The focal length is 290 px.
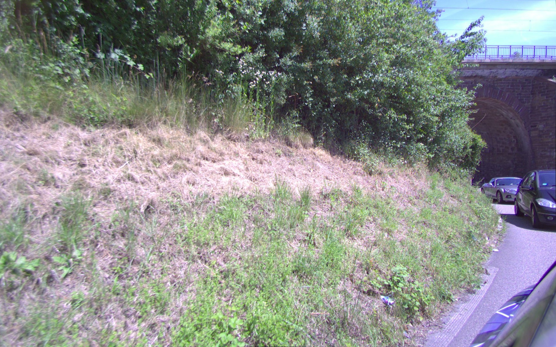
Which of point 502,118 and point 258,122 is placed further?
point 502,118

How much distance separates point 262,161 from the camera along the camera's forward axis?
4305mm

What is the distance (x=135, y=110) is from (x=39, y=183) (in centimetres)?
144

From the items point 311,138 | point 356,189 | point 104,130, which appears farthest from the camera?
point 311,138

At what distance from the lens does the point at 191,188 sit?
2.92m

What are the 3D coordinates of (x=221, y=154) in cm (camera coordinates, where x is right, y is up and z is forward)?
(-71, 20, 389)

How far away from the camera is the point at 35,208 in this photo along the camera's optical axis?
200cm

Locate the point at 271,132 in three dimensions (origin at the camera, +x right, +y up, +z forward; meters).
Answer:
(-0.06, 0.63, 5.07)

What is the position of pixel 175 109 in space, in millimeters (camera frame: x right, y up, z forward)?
(-1362, 806, 3965)

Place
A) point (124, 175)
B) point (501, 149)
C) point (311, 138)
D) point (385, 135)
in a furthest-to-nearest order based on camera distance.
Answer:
point (501, 149), point (385, 135), point (311, 138), point (124, 175)

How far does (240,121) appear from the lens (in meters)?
4.48

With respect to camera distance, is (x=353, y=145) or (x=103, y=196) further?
(x=353, y=145)

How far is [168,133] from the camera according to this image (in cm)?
361

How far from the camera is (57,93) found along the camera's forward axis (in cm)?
301

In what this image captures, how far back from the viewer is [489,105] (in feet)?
79.9

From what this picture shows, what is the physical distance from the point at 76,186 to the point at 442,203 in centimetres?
697

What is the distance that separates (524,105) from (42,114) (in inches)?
1154

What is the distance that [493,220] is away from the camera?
21.5 ft

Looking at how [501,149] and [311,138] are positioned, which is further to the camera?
[501,149]

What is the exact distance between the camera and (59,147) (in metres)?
2.66

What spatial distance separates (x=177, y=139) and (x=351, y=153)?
4.05 m

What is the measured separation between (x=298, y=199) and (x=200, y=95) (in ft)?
7.26

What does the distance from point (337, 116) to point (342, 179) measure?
2.06 m
